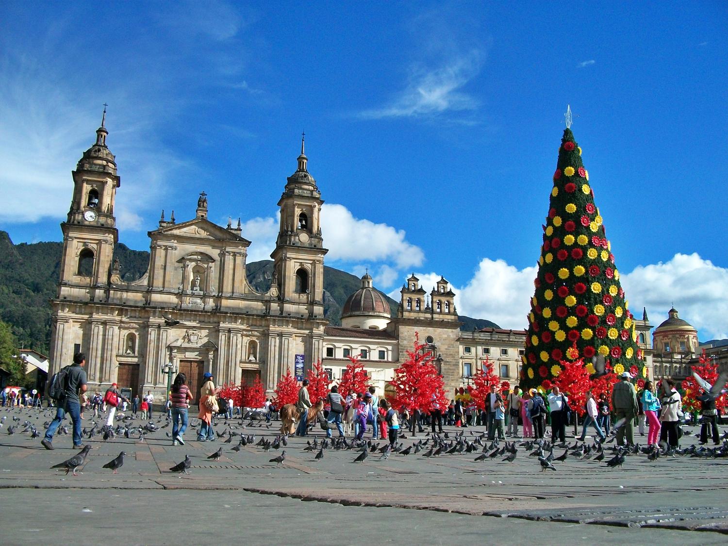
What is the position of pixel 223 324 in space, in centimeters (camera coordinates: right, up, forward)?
(-1095, -401, 5141)

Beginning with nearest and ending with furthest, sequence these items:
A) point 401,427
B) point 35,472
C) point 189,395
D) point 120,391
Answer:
point 35,472 < point 189,395 < point 401,427 < point 120,391

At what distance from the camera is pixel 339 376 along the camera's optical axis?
6069 cm

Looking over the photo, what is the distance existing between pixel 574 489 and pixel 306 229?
1979 inches

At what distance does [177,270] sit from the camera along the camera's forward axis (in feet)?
170

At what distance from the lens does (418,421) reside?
28.0m

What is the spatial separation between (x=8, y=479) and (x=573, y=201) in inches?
1180

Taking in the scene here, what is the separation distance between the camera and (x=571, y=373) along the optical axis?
25141 mm

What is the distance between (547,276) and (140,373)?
103ft

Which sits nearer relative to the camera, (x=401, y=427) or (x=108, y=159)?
(x=401, y=427)

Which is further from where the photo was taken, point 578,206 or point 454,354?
point 454,354

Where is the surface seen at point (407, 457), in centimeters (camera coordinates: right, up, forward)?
(81, -343, 1228)

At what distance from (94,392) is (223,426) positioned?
83.9ft

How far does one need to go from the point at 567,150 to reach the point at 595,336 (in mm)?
9843

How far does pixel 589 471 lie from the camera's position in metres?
9.47

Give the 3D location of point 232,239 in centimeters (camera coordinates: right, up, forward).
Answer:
(-1061, 273, 5309)

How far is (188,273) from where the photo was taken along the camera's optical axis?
51.9m

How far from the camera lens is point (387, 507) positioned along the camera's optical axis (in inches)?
183

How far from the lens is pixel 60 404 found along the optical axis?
454 inches

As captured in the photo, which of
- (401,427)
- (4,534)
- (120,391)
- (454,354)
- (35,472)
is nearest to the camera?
(4,534)

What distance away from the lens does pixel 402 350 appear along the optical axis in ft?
205

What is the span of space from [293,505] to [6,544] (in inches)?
88.2

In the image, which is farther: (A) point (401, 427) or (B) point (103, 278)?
(B) point (103, 278)
